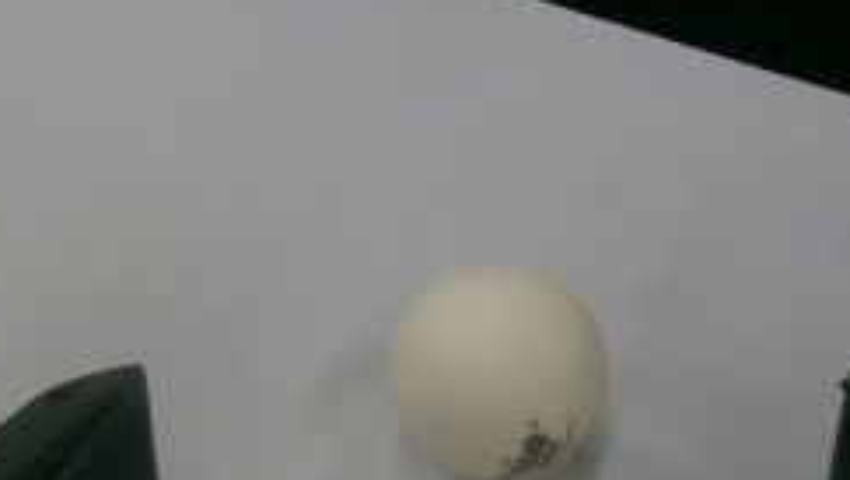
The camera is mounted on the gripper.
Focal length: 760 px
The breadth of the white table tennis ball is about 4 centimeters.
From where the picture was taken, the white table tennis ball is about 12 centimeters away.
